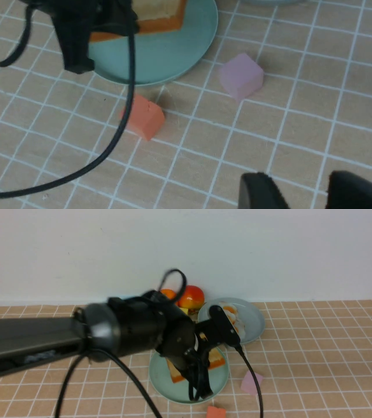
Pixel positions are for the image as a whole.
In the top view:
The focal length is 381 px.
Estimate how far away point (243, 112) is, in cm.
43.1
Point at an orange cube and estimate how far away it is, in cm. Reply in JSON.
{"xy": [143, 116], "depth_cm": 41.9}
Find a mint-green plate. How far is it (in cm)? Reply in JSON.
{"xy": [170, 52], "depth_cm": 48.9}
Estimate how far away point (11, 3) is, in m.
0.606
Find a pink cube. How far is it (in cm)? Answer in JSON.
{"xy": [240, 75], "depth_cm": 41.5}
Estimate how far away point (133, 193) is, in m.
0.418
